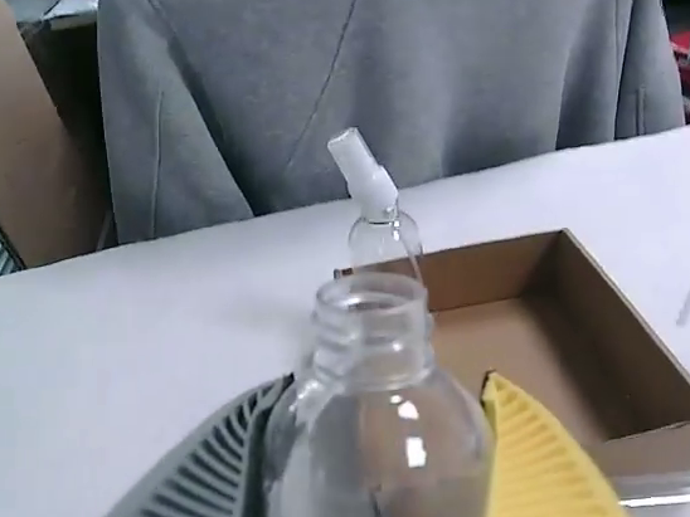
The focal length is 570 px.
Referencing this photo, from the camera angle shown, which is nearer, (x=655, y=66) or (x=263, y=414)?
(x=263, y=414)

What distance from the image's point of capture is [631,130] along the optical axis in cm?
63.1

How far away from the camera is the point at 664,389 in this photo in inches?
11.58

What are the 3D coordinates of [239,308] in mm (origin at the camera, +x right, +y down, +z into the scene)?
(-85, 41, 460)

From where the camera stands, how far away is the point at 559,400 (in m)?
0.34

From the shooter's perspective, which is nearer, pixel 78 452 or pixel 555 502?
pixel 555 502

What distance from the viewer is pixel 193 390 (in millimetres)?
402

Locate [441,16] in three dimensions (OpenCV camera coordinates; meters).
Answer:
(0.083, -0.208, 0.495)

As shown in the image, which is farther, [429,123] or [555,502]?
[429,123]

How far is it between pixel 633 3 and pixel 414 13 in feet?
0.78

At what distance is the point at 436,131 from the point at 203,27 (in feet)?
0.75

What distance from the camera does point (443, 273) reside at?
1.285 ft

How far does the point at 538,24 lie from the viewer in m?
0.51

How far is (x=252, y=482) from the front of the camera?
88 millimetres

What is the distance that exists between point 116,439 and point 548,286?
31.7cm

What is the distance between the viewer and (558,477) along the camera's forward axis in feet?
0.28

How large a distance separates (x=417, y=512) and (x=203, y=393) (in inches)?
13.10

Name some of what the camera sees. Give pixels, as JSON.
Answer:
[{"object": "clear open-necked bottle", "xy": [372, 444]}]
